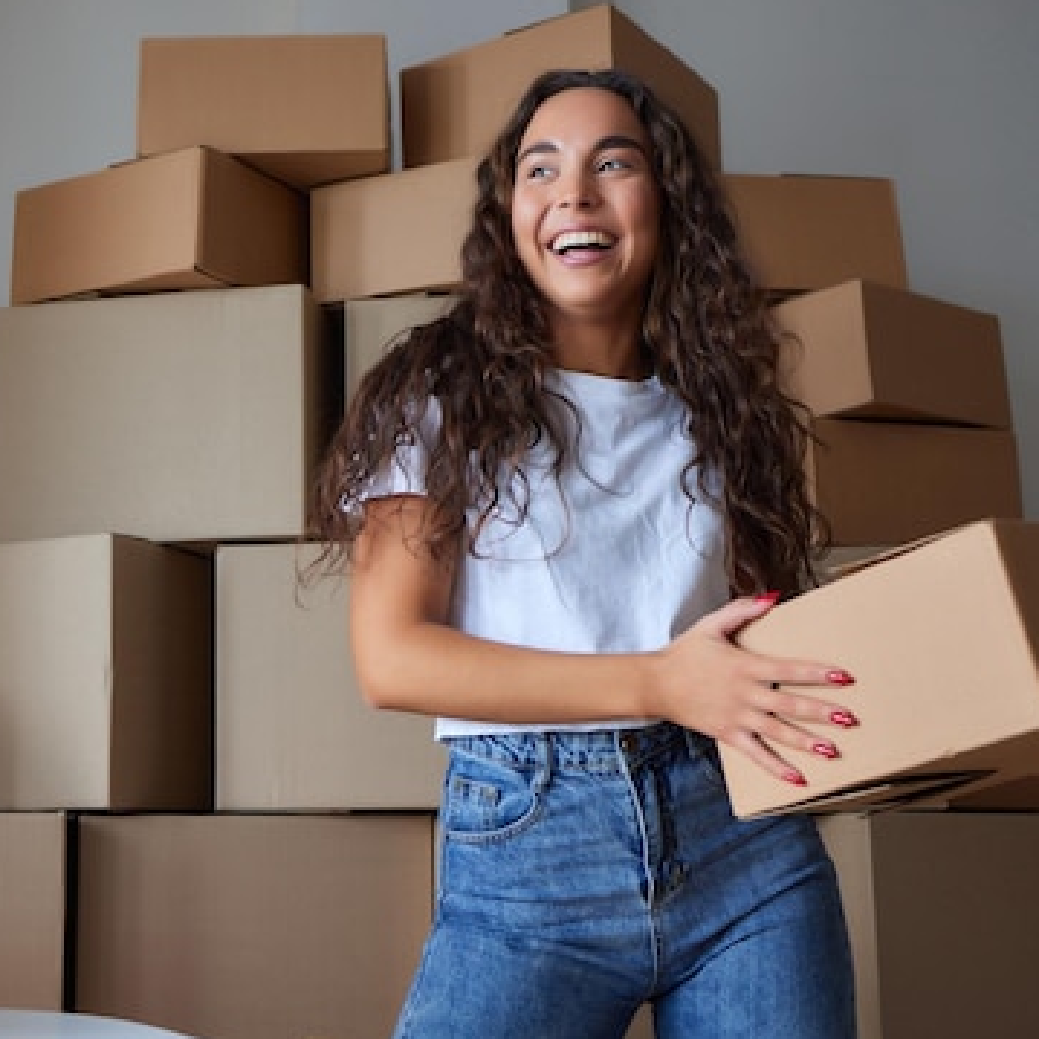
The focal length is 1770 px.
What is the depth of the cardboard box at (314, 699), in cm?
186.3
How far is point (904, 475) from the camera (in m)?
1.980
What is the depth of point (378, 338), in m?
1.996
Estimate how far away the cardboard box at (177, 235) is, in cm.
205.3
